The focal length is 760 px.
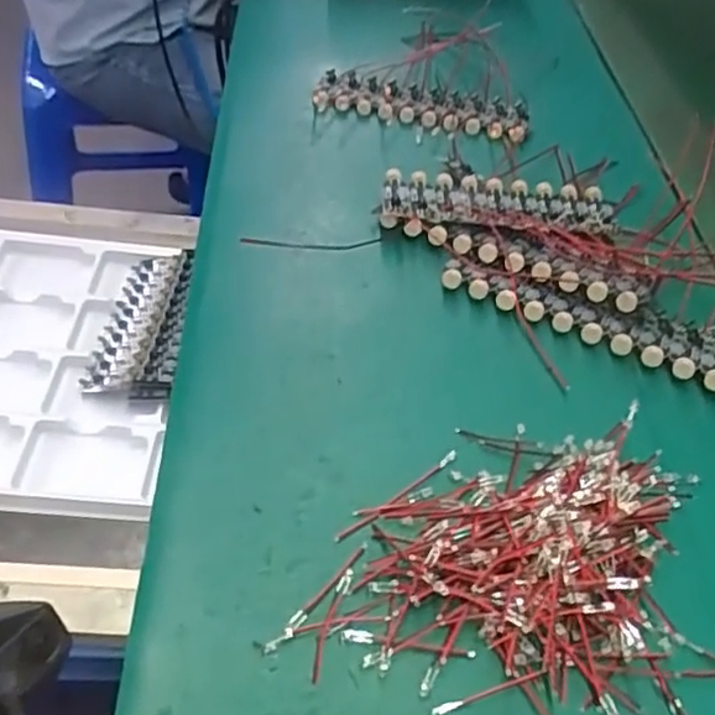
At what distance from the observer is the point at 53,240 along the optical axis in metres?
0.699

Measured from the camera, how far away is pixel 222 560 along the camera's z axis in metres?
0.305

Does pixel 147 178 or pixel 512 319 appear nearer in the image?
pixel 512 319

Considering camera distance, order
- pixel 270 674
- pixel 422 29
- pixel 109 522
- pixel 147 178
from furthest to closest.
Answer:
pixel 147 178, pixel 422 29, pixel 109 522, pixel 270 674

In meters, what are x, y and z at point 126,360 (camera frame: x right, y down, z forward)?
(-0.184, 0.002, 0.607)

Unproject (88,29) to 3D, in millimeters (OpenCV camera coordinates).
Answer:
(-338, -412, 954)

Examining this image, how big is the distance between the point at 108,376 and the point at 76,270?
135 millimetres

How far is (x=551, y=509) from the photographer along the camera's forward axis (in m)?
0.309

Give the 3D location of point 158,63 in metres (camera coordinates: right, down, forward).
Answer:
(-0.271, -0.401, 1.036)

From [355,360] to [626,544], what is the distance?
0.154 m

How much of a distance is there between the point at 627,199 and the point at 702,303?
0.105 metres

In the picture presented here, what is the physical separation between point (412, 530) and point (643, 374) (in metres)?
0.153

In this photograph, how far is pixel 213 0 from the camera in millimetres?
1009

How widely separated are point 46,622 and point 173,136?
3.153 ft

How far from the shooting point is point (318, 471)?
337mm

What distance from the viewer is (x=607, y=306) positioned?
15.94 inches

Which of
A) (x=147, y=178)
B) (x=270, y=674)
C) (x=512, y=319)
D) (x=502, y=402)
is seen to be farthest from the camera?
(x=147, y=178)

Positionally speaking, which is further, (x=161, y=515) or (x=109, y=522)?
(x=109, y=522)

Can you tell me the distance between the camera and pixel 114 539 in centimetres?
52.2

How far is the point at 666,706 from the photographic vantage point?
0.907 ft

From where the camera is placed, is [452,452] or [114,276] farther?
[114,276]

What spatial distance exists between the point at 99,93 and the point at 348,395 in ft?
2.777

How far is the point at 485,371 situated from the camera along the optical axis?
379 mm
